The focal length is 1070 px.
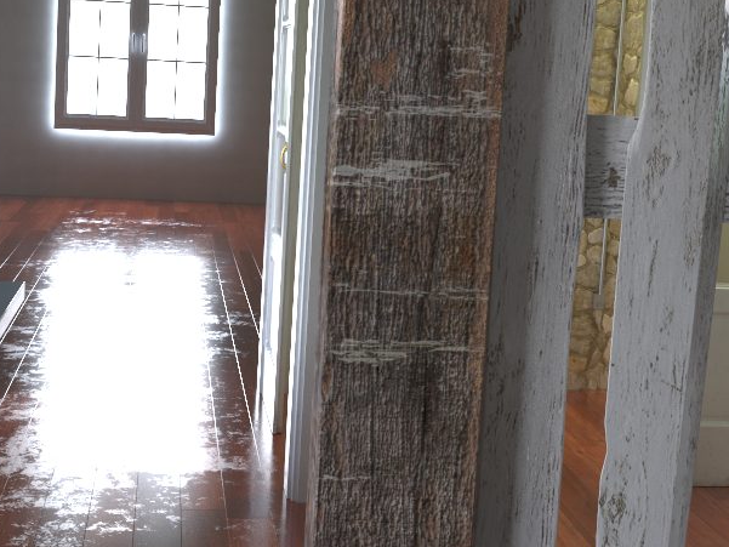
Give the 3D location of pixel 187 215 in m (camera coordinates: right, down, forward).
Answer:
(-1.63, -0.54, 9.84)

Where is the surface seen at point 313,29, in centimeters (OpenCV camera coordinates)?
(-16, -77, 335)

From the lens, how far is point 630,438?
1.30 metres

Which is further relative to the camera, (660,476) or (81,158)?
(81,158)

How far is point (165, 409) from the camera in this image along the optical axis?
4.45 meters

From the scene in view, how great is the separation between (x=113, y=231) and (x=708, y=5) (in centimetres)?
789

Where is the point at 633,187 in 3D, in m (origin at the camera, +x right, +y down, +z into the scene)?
(0.31, -0.10, 1.23)

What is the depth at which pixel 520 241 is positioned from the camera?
4.00 feet

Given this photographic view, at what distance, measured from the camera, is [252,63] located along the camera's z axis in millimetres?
10664

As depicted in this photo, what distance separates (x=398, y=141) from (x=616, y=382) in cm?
40

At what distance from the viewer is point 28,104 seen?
10357 mm

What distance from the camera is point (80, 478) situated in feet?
12.1

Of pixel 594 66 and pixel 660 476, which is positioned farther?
pixel 594 66

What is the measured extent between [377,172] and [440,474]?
13.5 inches

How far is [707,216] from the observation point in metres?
1.26

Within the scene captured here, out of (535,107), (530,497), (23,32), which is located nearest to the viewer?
(535,107)

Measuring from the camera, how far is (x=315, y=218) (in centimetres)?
345

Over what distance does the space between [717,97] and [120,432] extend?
331 cm

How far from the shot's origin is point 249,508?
3.55 m

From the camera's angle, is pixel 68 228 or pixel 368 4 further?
pixel 68 228

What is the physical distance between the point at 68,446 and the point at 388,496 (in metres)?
2.99

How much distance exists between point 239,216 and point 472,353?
29.2 ft

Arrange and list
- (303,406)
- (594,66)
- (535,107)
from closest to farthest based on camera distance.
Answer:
(535,107) → (303,406) → (594,66)
